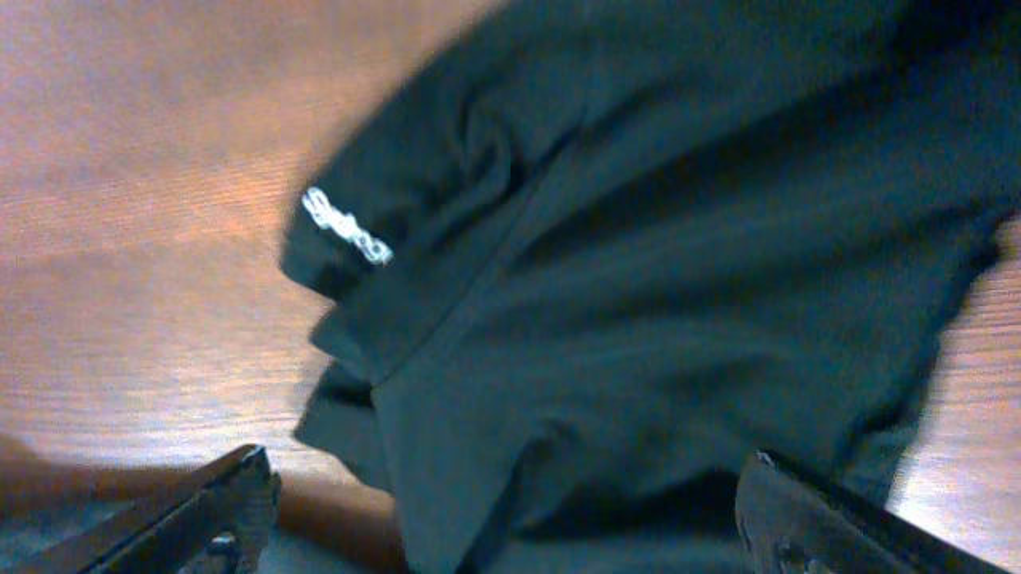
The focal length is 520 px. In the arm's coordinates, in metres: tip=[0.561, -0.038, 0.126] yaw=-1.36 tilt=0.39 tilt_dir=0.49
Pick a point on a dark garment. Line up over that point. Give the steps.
Dark garment: pixel (681, 192)
Where the gripper would land: (539, 351)
Offset right in the picture ≈ 0.057 m
Offset up in the picture ≈ 0.066 m
Picture right, in the arm's axes = (cos(yaw), sin(yaw)) = (cos(-1.36), sin(-1.36)) = (0.209, -0.978)
Picture up, in the arm's axes = (-sin(yaw), cos(yaw)) = (0.978, 0.209)
Move = offset right × picture right + offset up × picture up = 0.057 × (0.209, -0.978) + 0.066 × (0.978, 0.209) = (0.076, -0.042) m
Target = tip + move = (0.561, -0.038) + (0.076, -0.042) = (0.637, -0.080) m
Distance to move = √(0.076² + (-0.042)²) = 0.087 m
Already lined up (within 0.02 m)? 0.087 ≥ 0.02, so no
